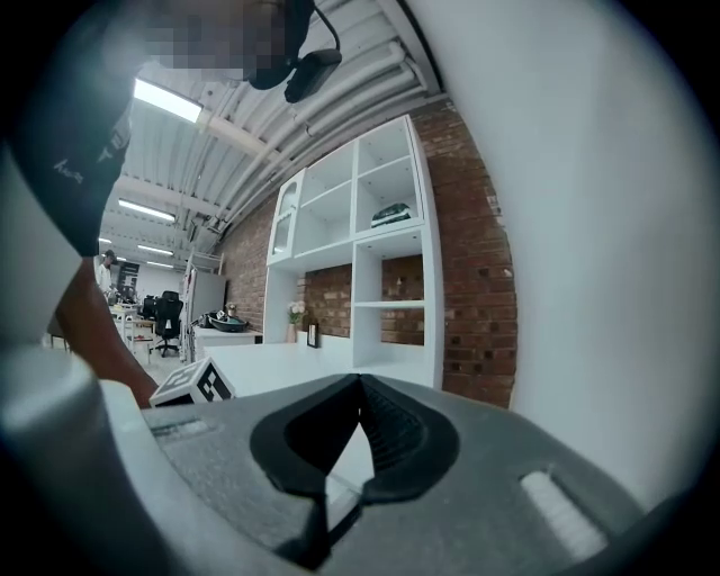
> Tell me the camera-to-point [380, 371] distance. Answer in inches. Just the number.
23.4
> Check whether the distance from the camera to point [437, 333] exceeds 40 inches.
No
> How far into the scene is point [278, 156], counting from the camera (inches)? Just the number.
58.5
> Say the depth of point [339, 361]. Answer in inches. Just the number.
29.6
